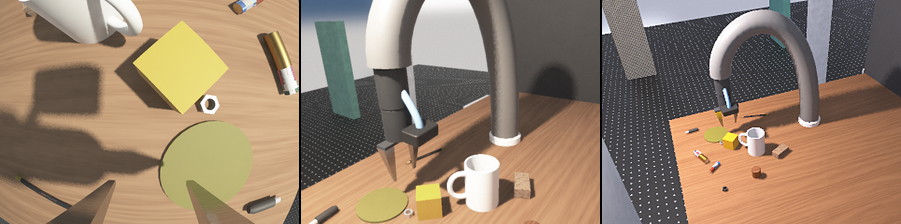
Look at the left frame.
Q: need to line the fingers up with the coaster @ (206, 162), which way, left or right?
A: right
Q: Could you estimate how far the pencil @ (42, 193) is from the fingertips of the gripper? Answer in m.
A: 0.157 m
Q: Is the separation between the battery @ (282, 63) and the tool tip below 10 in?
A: yes
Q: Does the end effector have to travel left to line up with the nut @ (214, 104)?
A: no
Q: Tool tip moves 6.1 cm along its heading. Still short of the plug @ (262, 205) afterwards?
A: no
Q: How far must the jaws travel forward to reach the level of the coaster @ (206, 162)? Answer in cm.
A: 3.7 cm
